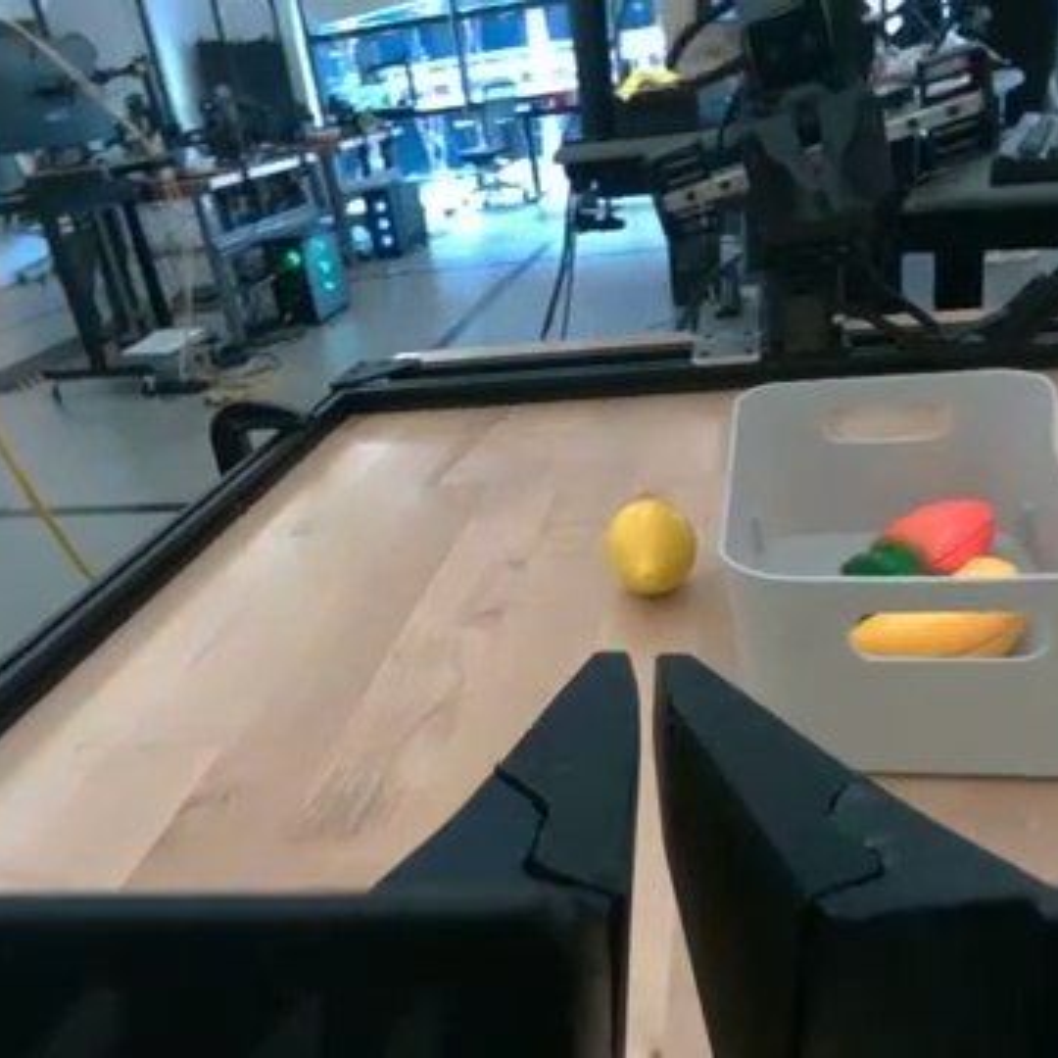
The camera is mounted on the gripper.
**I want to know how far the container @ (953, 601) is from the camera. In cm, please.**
28.4

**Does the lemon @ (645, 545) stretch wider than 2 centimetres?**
Yep.

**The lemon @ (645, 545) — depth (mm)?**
434

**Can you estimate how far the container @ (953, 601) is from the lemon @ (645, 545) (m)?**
0.171

